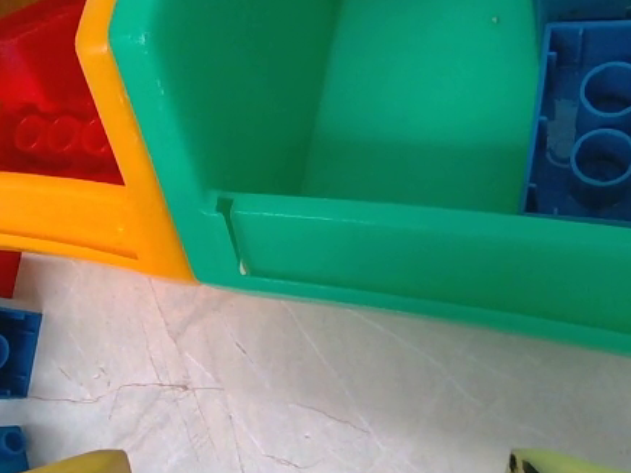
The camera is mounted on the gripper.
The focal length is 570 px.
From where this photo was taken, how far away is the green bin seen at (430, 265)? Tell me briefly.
Maybe 11.7 centimetres.
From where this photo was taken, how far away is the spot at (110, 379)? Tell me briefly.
Maybe 19.1 centimetres.
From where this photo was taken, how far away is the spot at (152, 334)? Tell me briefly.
Maybe 18.9 centimetres.
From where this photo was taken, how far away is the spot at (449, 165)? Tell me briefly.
Maybe 15.9 centimetres.
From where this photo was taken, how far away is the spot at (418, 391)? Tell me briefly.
Maybe 15.1 centimetres.
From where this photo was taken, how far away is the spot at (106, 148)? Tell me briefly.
Maybe 17.9 centimetres.
